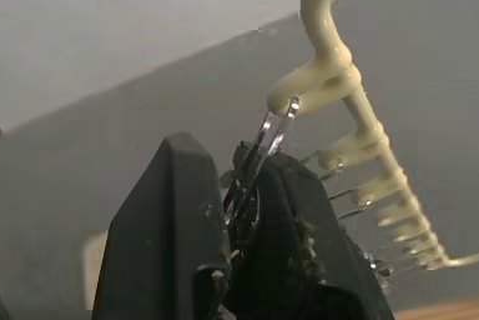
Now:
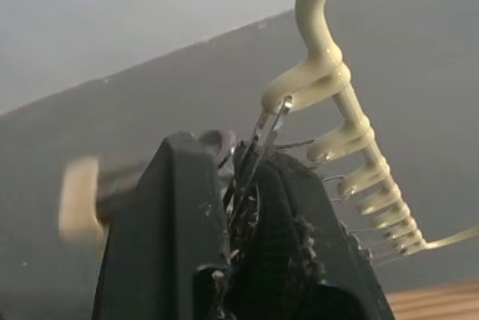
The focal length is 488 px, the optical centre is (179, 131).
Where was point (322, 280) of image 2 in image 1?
on the gripper
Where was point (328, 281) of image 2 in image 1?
on the gripper
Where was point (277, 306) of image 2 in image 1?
on the gripper
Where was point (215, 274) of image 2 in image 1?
on the gripper
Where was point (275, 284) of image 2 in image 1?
on the gripper
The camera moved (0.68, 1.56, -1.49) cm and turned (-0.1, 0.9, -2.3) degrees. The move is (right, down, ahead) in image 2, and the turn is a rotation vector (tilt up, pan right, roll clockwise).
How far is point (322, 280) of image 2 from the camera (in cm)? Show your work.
In image 1: it moves with the camera, so can't triangulate
Depth by eye ≈ 6.2 cm
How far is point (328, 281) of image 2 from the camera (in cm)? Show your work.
In image 1: it moves with the camera, so can't triangulate
Depth by eye ≈ 6.2 cm
